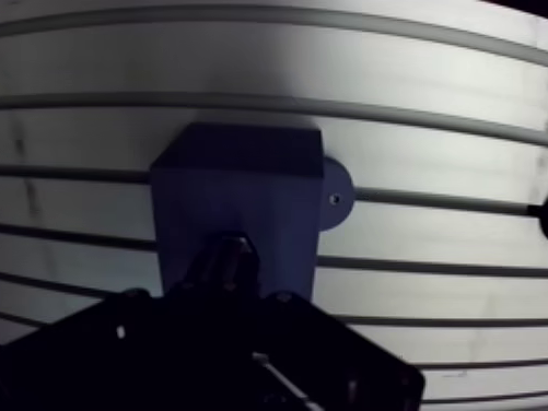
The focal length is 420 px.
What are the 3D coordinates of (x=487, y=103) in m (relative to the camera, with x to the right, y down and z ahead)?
(0.121, -0.060, 0.213)

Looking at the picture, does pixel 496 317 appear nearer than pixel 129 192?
No

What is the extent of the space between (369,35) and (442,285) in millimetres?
175

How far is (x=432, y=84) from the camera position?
0.212m

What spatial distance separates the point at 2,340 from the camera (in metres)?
0.350

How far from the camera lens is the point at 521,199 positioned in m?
0.237

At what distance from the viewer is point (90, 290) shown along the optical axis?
0.309 m

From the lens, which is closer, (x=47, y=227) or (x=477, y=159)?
(x=477, y=159)

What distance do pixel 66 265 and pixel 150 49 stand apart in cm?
17.7

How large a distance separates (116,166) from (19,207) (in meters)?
0.098

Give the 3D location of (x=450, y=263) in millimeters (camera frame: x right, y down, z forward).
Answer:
(120, 40, 268)

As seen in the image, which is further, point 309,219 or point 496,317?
point 496,317

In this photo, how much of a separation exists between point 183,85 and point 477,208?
0.641 feet

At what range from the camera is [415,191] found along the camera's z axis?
24.2 cm

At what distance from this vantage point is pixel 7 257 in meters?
0.297

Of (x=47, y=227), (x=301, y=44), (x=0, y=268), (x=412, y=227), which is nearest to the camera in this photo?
(x=301, y=44)

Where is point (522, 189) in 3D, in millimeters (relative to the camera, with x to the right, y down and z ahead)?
(158, -11, 234)

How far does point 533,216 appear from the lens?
0.242 m

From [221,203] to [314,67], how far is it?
93 mm

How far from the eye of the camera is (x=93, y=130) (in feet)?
0.793

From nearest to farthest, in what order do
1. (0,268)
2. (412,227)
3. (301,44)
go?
(301,44)
(412,227)
(0,268)

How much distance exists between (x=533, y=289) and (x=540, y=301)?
0.018 m

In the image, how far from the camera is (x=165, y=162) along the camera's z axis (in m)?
0.178
